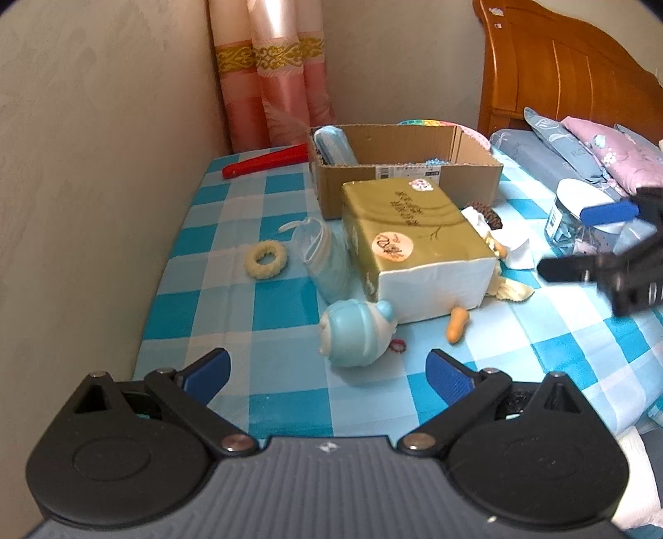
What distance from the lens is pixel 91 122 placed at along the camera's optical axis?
0.171 meters

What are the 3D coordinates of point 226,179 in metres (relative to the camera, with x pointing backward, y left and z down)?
(-0.452, 0.158, -0.155)

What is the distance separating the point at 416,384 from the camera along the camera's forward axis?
0.661 feet

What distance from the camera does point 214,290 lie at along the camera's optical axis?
0.280 meters

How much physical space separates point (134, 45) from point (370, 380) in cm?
39.9

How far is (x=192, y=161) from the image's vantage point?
0.424 m

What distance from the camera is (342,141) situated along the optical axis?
336mm

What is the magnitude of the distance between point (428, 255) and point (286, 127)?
484 millimetres

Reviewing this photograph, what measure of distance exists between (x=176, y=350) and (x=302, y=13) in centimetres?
66.0

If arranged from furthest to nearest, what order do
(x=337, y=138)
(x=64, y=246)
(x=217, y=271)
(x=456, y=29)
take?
(x=456, y=29) > (x=337, y=138) > (x=217, y=271) > (x=64, y=246)

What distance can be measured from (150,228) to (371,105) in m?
1.086

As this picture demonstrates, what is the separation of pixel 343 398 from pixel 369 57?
1.191 metres

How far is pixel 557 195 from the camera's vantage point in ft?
0.902

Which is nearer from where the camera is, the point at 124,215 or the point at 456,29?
the point at 124,215

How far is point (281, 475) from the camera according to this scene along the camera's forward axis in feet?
0.163

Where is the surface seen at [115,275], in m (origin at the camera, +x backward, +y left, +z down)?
(-0.216, 0.178, -0.002)

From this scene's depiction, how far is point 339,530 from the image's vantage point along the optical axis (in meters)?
0.037

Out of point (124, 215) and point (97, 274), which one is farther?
point (124, 215)

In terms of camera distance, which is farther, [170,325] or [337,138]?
[337,138]

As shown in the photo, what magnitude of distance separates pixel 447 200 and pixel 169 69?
15.53 inches

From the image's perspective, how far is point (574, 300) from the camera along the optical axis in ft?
0.786

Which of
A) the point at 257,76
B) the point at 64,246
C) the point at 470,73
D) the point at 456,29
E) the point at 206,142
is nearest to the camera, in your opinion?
the point at 64,246

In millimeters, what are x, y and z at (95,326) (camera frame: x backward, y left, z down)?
(-180, 171, 35)
